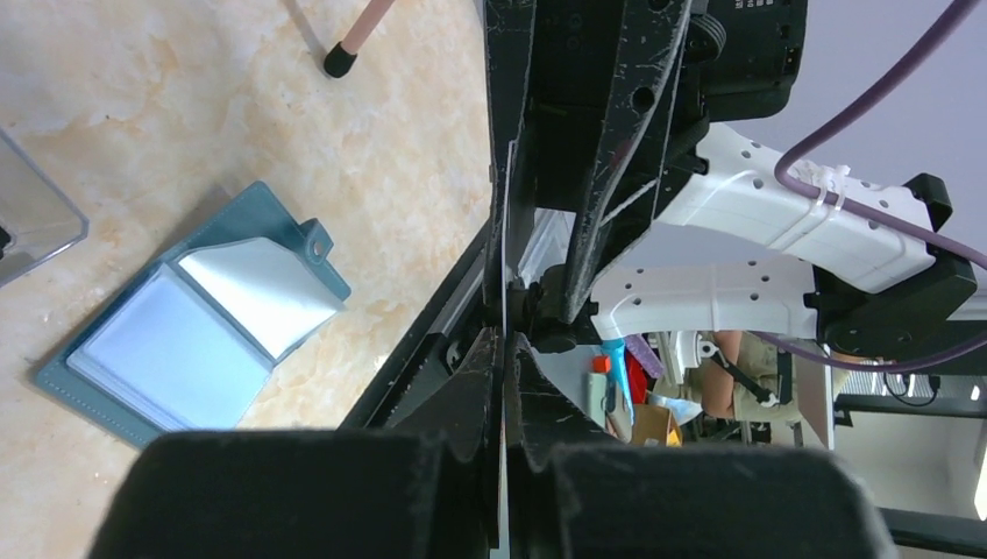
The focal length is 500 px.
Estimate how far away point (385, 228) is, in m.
0.464
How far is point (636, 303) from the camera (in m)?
0.482
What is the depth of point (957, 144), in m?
0.552
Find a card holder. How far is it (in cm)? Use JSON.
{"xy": [162, 369], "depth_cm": 27.4}
